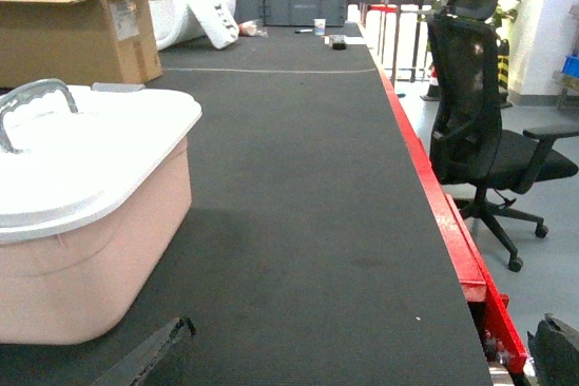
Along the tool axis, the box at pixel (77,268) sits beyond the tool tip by 19 centimetres.
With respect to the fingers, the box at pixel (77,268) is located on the left.
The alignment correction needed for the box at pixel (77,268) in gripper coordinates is 20 centimetres left and 11 centimetres down.
